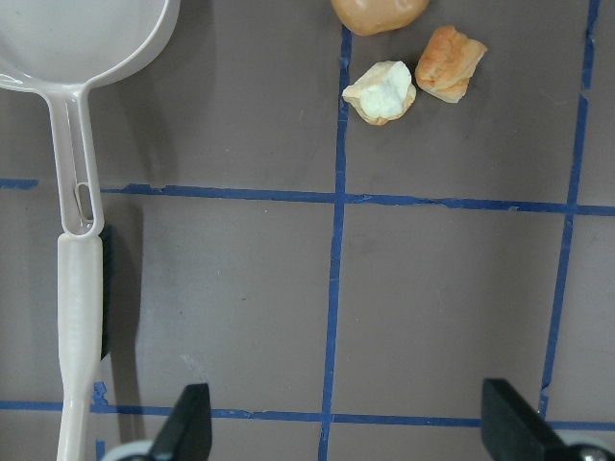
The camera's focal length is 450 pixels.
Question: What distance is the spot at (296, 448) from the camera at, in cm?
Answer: 49.2cm.

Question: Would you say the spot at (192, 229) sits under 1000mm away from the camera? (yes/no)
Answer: yes

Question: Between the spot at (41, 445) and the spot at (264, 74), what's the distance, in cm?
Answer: About 46.5cm.

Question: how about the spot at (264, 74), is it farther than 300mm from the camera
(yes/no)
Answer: yes

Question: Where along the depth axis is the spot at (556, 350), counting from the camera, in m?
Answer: 0.477m.

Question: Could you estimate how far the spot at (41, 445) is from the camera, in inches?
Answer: Roughly 19.2in.

